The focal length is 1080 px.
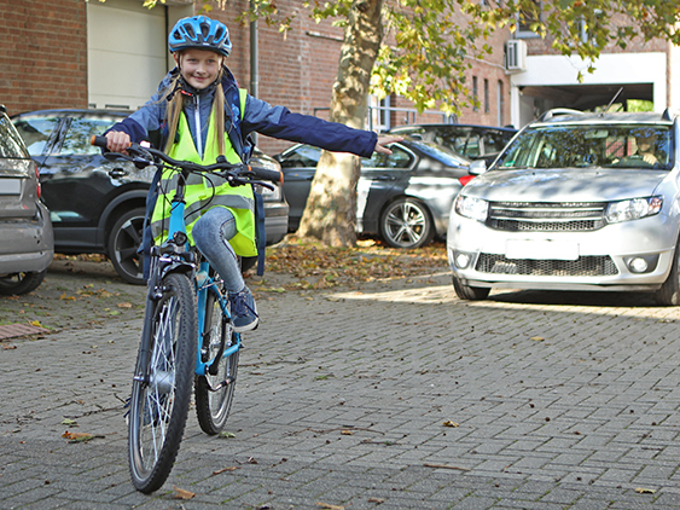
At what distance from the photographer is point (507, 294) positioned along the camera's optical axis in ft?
35.5

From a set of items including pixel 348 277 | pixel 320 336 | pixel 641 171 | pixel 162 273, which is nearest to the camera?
pixel 162 273

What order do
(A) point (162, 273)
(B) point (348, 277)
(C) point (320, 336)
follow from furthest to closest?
(B) point (348, 277) → (C) point (320, 336) → (A) point (162, 273)

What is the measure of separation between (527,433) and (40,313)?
5403mm

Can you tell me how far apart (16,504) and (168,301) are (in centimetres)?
94

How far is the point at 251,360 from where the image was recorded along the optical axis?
712cm

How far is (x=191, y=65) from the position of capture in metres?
4.61

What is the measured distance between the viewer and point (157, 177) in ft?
14.7

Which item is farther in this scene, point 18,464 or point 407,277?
point 407,277

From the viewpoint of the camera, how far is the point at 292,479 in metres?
4.22

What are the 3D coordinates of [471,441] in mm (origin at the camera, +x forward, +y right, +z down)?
(4901, 595, 845)

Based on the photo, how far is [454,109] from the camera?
64.2 ft

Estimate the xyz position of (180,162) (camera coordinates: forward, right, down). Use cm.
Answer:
(428, -64, -37)

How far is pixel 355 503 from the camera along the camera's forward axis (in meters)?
3.90

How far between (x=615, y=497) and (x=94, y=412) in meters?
2.71

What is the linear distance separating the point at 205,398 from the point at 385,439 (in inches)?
33.3

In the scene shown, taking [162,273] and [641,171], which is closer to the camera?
[162,273]

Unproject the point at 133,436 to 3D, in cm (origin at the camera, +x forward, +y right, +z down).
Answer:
(407, -79, 69)

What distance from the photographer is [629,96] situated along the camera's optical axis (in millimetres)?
54458

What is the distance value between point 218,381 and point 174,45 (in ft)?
4.99

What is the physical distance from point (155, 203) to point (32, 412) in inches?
61.4

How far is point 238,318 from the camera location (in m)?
4.75
